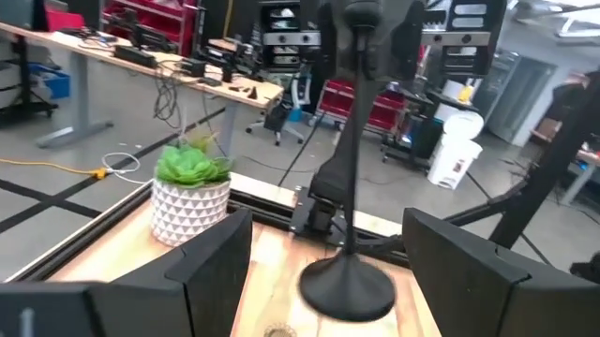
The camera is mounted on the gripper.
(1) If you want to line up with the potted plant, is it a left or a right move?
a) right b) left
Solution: b) left
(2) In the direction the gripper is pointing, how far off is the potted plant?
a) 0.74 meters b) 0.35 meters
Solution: b) 0.35 meters
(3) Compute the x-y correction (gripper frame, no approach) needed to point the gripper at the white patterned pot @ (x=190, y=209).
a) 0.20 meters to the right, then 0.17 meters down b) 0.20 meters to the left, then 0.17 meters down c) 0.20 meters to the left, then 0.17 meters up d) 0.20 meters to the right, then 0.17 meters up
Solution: b) 0.20 meters to the left, then 0.17 meters down
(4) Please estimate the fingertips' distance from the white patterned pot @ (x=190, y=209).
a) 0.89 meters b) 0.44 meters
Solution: b) 0.44 meters
